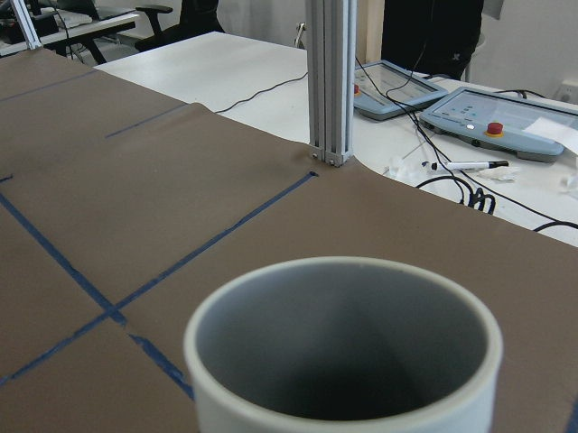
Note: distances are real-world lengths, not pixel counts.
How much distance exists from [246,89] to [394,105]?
1.478ft

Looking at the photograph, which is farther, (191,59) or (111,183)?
(191,59)

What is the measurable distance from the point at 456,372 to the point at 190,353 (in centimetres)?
8.0

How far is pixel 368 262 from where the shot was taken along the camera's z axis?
151 millimetres

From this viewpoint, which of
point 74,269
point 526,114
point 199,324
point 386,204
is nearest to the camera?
point 199,324

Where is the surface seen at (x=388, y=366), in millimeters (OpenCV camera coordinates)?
(36, 55, 152)

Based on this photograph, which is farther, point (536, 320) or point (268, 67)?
point (268, 67)

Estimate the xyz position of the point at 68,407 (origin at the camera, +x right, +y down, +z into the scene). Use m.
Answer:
(-0.194, 0.168, 0.363)

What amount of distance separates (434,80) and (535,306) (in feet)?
2.841

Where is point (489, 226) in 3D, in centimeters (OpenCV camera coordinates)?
(24.6, 1.5, 51.7)

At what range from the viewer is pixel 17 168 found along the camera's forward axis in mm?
726

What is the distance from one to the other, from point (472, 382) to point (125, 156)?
0.730m

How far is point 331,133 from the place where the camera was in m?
0.611

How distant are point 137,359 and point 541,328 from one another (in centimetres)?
38.6

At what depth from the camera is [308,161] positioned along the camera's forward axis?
676mm

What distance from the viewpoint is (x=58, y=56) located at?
128.3 centimetres

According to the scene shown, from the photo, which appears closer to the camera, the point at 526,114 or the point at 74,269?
the point at 74,269

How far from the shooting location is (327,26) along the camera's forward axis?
0.524 metres

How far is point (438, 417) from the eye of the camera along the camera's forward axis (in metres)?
0.092

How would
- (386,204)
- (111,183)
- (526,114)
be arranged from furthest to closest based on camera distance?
(526,114), (111,183), (386,204)

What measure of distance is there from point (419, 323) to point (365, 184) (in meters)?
0.482

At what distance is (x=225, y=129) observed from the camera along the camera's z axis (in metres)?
0.793

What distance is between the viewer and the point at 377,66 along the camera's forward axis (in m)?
1.194
